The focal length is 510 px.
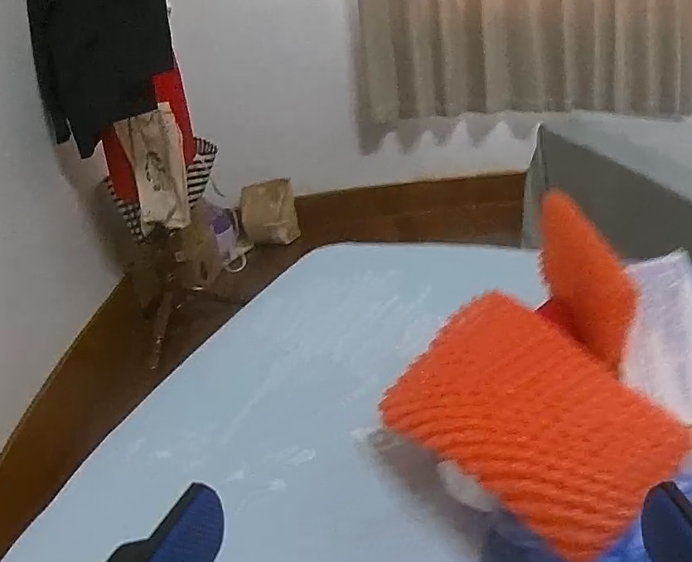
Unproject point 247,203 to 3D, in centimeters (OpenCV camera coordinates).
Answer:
(-42.0, -33.0, 211.1)

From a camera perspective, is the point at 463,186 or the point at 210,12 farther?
the point at 463,186

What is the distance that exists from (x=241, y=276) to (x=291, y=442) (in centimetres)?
164.8

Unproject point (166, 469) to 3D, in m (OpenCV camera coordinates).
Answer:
(-0.121, 0.117, 0.302)

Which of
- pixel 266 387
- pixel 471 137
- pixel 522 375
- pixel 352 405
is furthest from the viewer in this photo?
pixel 471 137

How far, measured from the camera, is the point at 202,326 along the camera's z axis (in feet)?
5.15

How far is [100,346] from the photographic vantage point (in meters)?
1.42

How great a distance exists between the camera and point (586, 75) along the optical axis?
1.87 m

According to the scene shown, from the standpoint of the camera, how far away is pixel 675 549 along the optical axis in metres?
0.07

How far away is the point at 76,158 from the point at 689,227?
5.257 feet

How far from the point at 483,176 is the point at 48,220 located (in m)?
1.70

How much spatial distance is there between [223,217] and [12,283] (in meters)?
1.07

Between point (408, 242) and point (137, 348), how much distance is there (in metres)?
1.11

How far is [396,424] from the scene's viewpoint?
9.82 inches

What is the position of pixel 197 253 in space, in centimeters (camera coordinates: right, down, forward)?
(-53.4, -10.8, 177.6)

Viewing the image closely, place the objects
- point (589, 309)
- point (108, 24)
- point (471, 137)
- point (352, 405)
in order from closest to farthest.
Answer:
1. point (589, 309)
2. point (352, 405)
3. point (108, 24)
4. point (471, 137)

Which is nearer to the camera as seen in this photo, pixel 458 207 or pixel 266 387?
pixel 266 387

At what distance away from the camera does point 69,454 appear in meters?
1.15

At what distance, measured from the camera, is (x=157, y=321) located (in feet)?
4.75

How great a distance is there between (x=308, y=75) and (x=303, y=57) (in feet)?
0.27

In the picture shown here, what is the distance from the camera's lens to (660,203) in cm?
93.1

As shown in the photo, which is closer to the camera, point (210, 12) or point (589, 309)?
point (589, 309)

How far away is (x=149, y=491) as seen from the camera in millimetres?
285
